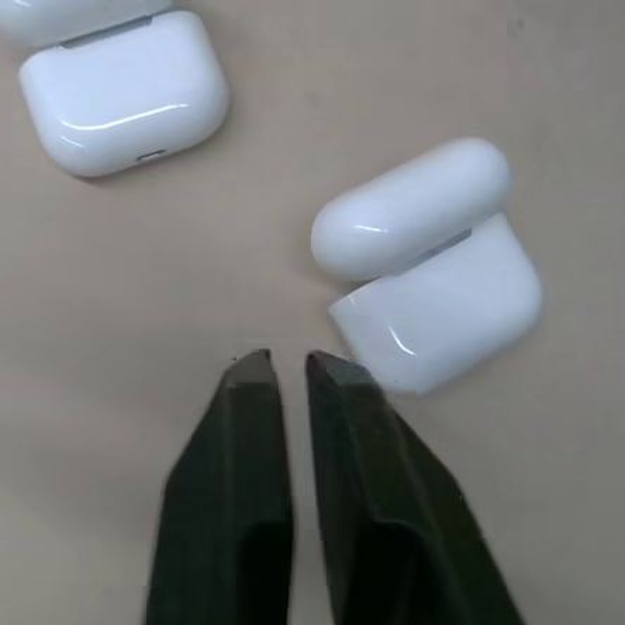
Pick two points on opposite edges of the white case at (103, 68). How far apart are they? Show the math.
True span ≈ 4.5 cm
Edge pixels: (25, 99), (205, 28)
Span in pixels = √((205 − 25)² + (99 − 28)²) = 193 px
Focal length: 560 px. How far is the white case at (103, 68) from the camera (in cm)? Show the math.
Depth = focal length × true span / span in pixels = 560 × 4.5 / 193 = 13.1 cm
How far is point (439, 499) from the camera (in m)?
0.066
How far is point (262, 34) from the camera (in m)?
0.147
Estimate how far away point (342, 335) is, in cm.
13.3
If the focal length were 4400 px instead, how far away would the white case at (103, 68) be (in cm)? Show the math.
Depth = focal length × true span / span in pixels = 4400 × 4.5 / 193 = 102.6 cm
